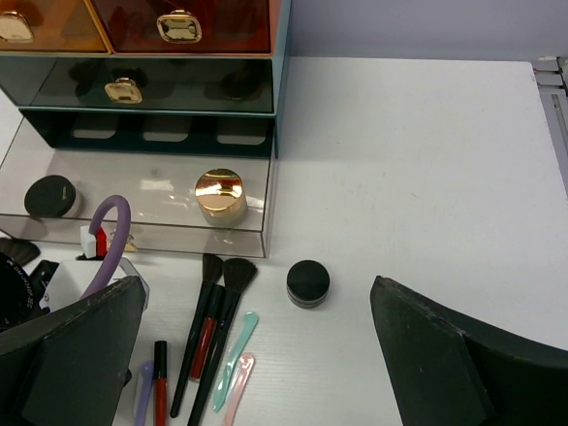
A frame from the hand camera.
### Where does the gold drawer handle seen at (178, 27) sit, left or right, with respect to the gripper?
left

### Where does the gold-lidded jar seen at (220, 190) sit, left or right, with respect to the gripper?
left

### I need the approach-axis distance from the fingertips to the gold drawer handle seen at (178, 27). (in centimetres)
27.6 centimetres

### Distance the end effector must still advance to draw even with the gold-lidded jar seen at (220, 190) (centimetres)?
23.5 centimetres

